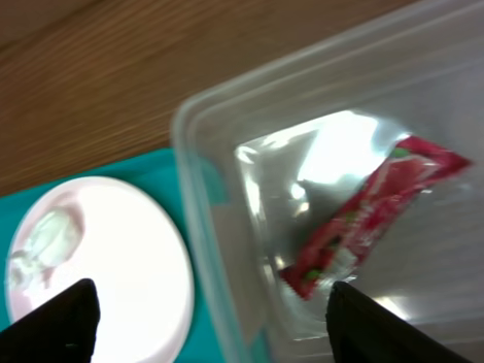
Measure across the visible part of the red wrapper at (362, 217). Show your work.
Actual span ≈ 14.4 cm
Endpoints: (289, 284), (440, 148)
Span in the image = √((440 - 289)² + (284 - 148)²) = 203 px
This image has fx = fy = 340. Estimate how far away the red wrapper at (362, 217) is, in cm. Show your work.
Depth = focal length · actual span / span in the image = 340 · 14.4 / 203 = 24.1 cm
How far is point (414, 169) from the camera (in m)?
0.23
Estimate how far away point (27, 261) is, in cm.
28.9
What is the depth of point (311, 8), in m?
0.27
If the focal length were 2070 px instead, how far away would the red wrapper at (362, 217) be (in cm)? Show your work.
Depth = focal length · actual span / span in the image = 2070 · 14.4 / 203 = 146.8 cm
